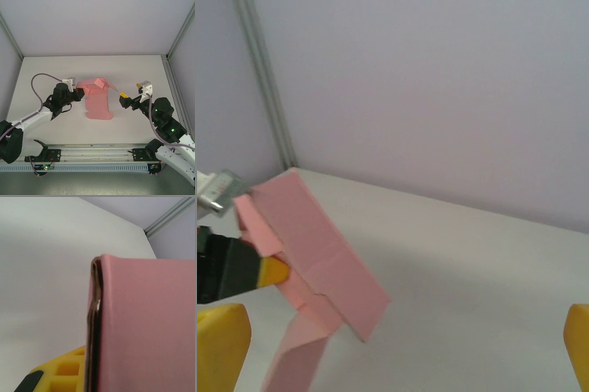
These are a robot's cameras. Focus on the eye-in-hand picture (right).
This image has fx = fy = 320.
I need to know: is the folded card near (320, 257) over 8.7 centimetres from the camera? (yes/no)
Yes
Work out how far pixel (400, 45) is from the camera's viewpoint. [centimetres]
62.3 centimetres
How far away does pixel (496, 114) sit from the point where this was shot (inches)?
23.4 inches
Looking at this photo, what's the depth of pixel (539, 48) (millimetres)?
497 millimetres
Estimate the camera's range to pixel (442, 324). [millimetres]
456 millimetres
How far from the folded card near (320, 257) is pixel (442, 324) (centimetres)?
31.1 centimetres
